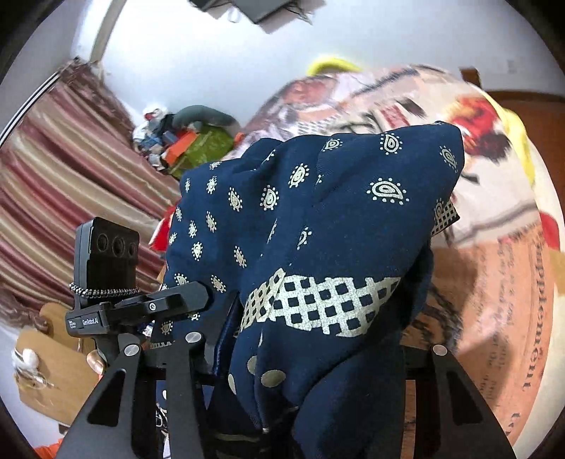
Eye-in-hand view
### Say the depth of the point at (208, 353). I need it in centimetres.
7.1 centimetres

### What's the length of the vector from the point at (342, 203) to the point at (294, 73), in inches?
58.0 inches

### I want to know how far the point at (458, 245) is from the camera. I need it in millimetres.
179 millimetres

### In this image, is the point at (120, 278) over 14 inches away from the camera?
no

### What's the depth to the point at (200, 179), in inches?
5.5 inches

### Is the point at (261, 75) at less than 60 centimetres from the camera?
no

